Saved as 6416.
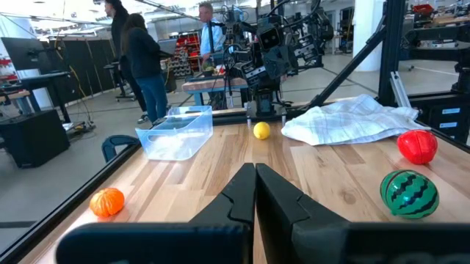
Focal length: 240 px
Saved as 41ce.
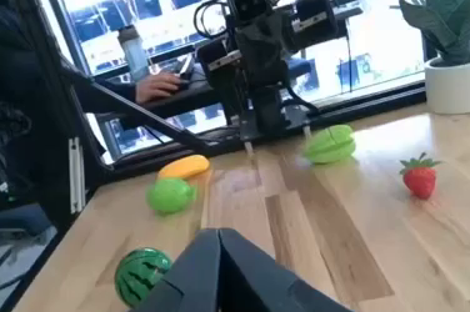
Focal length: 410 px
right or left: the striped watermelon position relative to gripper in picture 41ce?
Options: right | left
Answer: left
